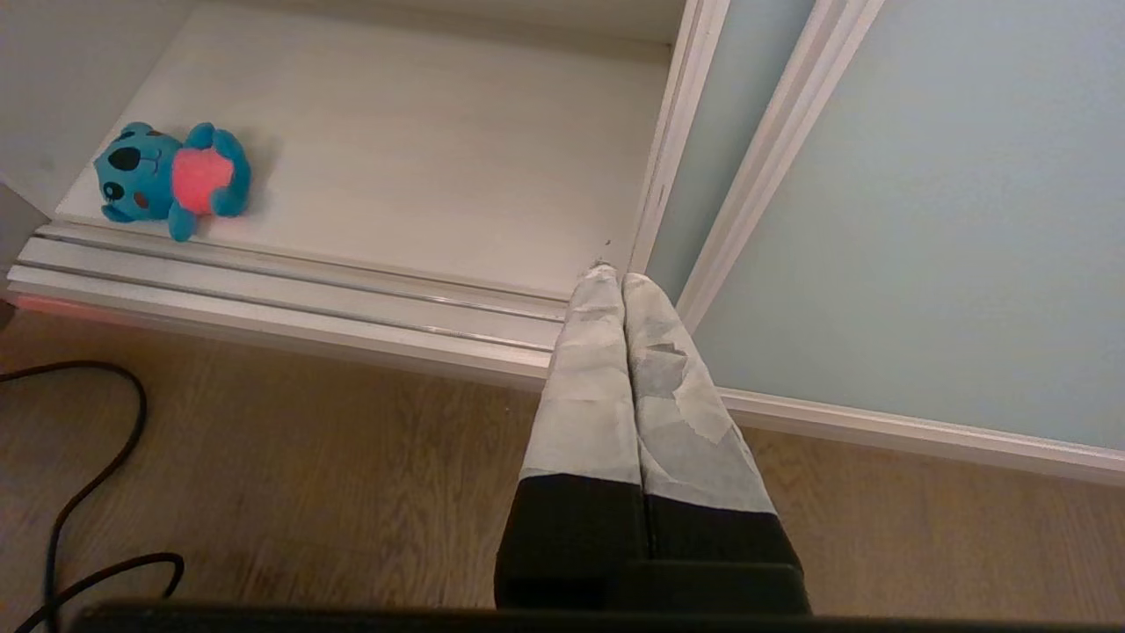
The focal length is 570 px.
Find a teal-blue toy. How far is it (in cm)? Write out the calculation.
Position in the image: (173, 181)
Edge pixels: (172, 137), (172, 237)
Size in pixels = 237 - 137 = 100 px
Real size ~ 12.6 cm
Depth = focal length * real size / size in pixels = 570 * 12.6 / 100 = 71.8 cm
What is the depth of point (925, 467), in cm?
74.5
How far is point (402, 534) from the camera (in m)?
0.673
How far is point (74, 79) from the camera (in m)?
0.732
